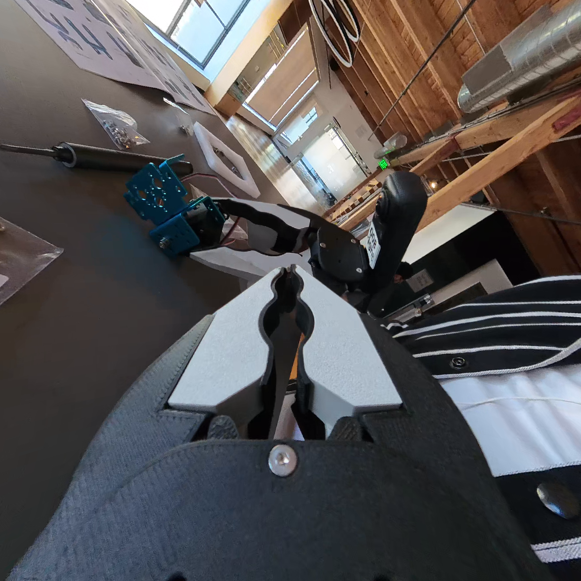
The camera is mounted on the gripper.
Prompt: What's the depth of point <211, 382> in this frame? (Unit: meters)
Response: Around 0.070 meters

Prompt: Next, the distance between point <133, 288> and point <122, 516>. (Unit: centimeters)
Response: Around 15.2 centimeters

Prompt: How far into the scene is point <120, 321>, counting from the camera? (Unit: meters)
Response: Around 0.148 meters

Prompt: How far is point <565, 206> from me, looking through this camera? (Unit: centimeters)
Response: Around 306.6 centimeters

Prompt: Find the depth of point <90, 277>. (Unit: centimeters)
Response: Around 14.9 centimeters

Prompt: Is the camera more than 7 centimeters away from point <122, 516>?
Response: No

